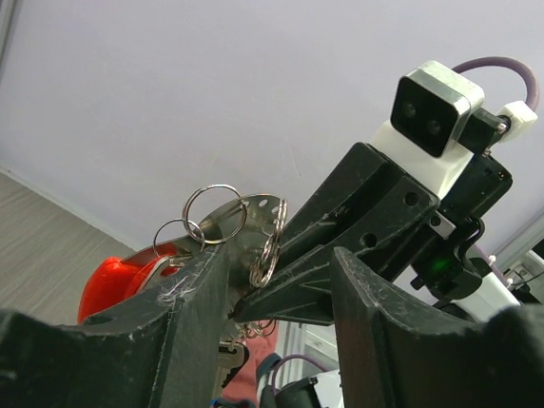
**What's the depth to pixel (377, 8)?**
23.1 inches

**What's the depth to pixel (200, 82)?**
26.5 inches

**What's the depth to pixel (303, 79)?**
25.5 inches

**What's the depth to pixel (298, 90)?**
25.8 inches

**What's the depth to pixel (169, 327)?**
2.9 inches

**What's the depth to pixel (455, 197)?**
11.0 inches

